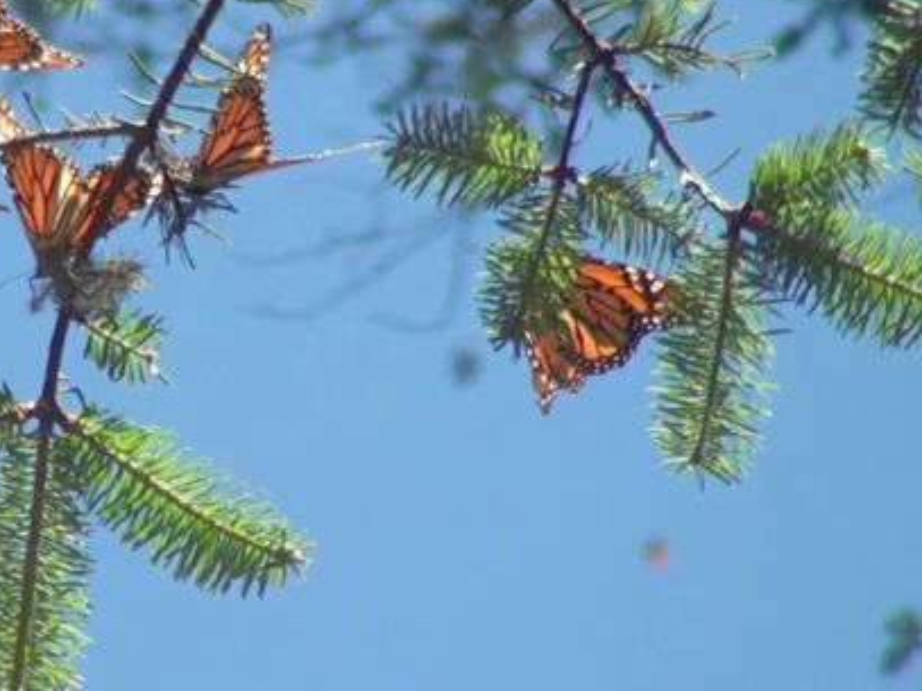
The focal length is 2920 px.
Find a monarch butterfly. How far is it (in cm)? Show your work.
Location: (245, 125)
Edges: (223, 186), (270, 28)
Size in the image = sqrt((270 - 223)**2 + (186 - 28)**2) = 165 px
True size ~ 4.8 cm
Distance = focal length * true size / size in the image = 2920 * 4.8 / 165 = 84.9 cm
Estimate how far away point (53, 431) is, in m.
0.847
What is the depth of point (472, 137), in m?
0.888
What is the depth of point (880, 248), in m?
0.888
